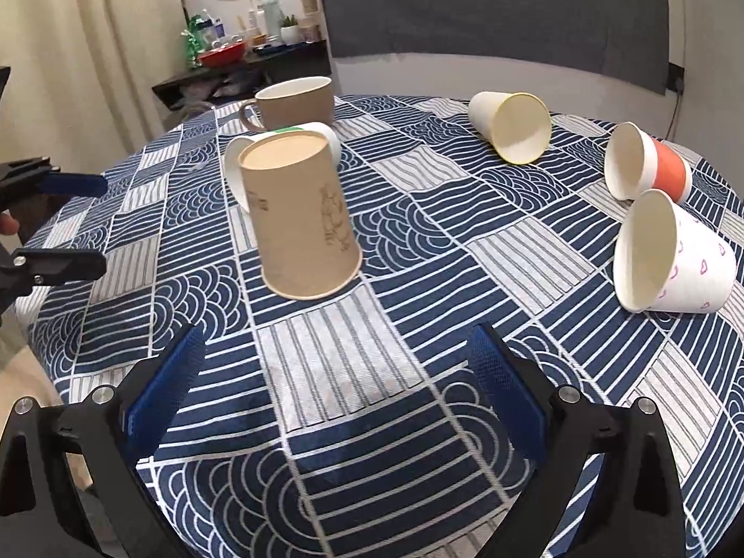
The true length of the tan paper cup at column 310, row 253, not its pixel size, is 0.102 meters.
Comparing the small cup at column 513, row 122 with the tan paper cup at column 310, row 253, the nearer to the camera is the tan paper cup.
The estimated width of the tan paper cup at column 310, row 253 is 0.054 meters.
